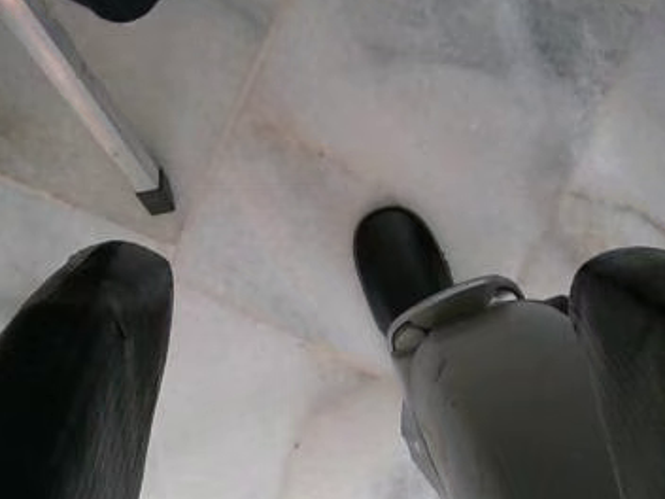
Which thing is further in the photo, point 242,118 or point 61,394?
point 242,118

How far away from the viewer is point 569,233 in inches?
24.35

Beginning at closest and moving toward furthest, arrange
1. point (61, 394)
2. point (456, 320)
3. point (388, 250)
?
point (61, 394) → point (456, 320) → point (388, 250)

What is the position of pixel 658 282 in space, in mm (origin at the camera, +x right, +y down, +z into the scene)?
(37, 4, 86)

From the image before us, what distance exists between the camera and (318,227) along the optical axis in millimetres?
621

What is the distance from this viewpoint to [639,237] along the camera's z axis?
0.62 m

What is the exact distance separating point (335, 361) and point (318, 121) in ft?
0.65

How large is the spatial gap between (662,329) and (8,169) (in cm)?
62.1

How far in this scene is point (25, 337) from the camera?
72 millimetres

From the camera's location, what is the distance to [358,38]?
60.4 centimetres

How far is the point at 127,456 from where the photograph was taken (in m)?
0.08

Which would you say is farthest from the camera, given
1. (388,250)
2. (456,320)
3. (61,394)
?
(388,250)

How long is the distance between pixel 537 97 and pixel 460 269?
5.94 inches

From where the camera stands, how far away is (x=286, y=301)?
0.63m

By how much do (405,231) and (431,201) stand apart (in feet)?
0.12

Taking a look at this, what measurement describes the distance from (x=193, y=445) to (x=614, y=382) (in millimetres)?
590

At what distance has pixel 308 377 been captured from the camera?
63.3 cm

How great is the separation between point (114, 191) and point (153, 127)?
6.2 centimetres

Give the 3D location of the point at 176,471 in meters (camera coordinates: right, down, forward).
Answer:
(-0.132, 0.187, 0.644)

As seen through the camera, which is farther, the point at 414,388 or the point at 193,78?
the point at 193,78

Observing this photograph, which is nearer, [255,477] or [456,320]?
[456,320]

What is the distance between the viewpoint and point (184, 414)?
639mm

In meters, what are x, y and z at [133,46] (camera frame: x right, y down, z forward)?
(-0.161, -0.163, 0.604)
